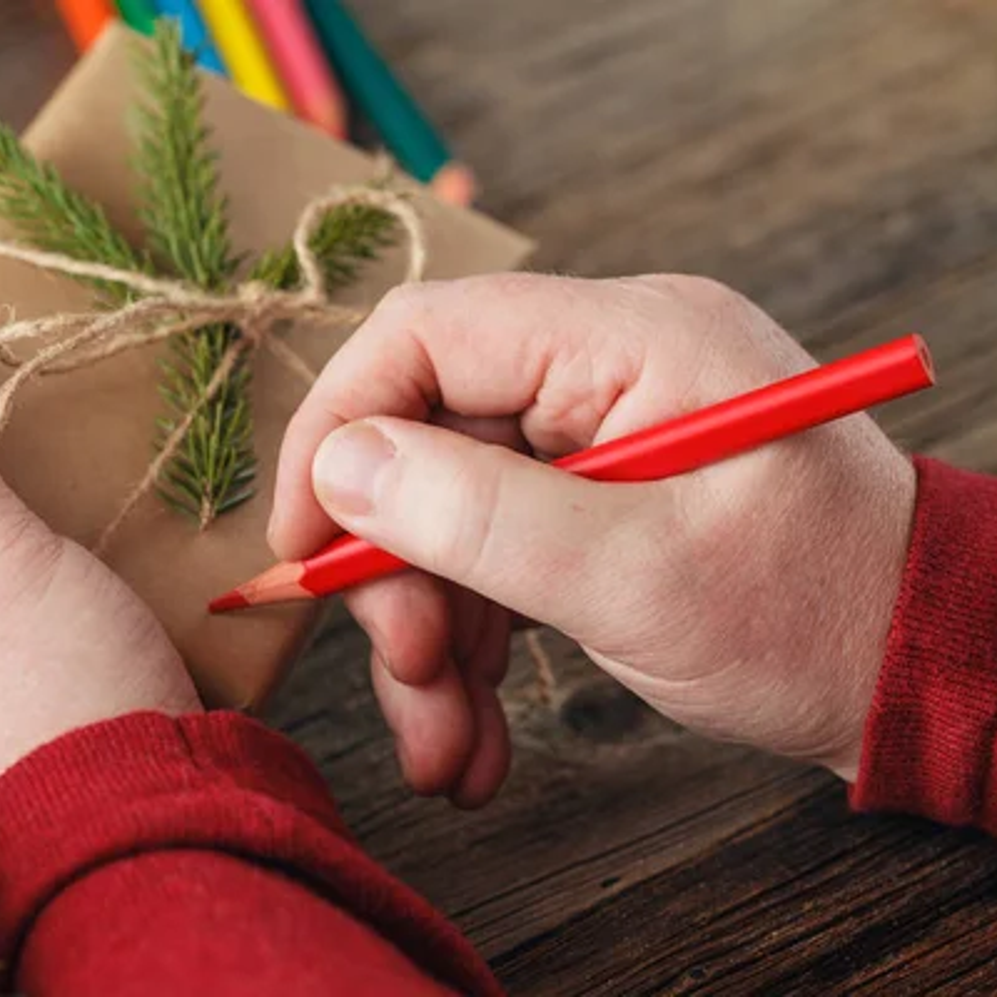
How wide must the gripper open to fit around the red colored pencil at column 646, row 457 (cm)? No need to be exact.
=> About 1 centimeter, judging by the image.
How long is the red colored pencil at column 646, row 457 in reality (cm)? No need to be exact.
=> Around 15 centimeters, longest side.
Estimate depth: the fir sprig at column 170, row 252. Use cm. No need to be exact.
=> Maybe 51 centimeters.
